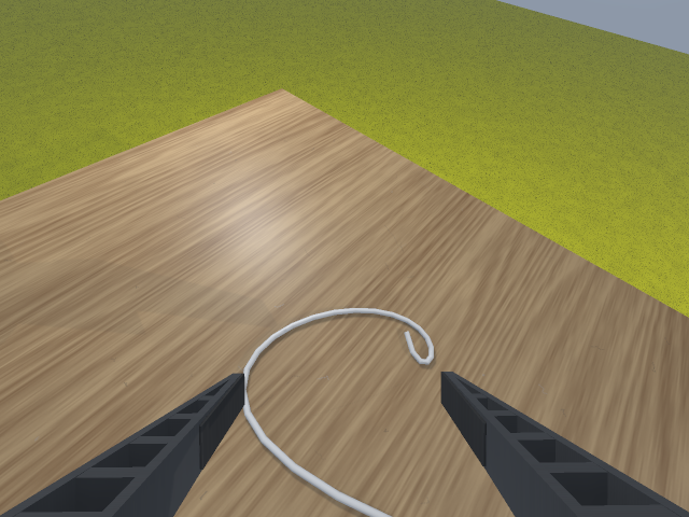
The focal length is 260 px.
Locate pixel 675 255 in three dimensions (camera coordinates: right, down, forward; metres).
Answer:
(1.379, -0.011, 1.085)

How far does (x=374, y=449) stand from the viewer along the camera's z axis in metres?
0.170

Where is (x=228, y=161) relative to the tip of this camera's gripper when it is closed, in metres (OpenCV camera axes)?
(-0.140, -0.185, 0.184)

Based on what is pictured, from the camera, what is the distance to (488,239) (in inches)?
10.81

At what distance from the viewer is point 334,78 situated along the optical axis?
177.1 centimetres

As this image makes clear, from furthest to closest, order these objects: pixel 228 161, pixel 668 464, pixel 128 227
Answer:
pixel 228 161, pixel 128 227, pixel 668 464

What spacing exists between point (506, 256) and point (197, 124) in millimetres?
416

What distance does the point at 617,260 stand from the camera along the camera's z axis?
3.452 feet

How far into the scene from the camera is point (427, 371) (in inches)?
7.82

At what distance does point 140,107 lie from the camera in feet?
4.700

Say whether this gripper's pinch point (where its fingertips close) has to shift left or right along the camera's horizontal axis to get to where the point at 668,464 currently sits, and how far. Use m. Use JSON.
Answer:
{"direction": "right", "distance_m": 0.219}

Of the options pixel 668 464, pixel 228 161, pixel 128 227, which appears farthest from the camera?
pixel 228 161

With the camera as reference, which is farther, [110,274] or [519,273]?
[519,273]

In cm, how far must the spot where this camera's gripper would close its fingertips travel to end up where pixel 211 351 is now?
11.8

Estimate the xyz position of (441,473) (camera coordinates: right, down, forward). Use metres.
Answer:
(0.062, 0.136, 0.165)

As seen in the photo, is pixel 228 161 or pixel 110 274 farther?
pixel 228 161

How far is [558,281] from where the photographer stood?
0.824ft

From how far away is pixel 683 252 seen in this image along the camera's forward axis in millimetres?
1098

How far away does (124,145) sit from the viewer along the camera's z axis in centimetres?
124.5

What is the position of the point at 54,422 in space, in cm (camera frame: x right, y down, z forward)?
(-18.6, 10.5, 16.7)

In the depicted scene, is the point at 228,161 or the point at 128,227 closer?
the point at 128,227

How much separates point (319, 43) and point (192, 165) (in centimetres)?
239.4

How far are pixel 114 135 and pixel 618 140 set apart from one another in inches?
109.91

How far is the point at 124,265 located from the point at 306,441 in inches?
8.40

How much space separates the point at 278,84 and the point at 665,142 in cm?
241.4

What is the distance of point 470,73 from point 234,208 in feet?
7.839
